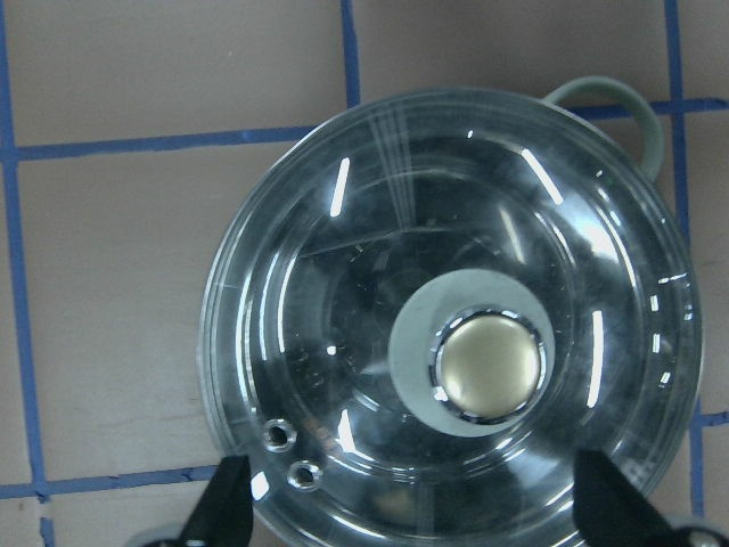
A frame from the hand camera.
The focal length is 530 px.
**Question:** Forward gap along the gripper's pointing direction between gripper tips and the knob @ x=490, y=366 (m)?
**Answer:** 0.034 metres

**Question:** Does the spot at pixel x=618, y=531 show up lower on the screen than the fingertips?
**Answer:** Yes

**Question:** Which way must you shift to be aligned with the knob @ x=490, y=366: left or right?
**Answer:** Right

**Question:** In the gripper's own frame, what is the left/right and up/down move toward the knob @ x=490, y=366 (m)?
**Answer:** 0.032 metres right, 0.021 metres up

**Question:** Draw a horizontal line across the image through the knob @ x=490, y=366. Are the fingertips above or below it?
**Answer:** Below

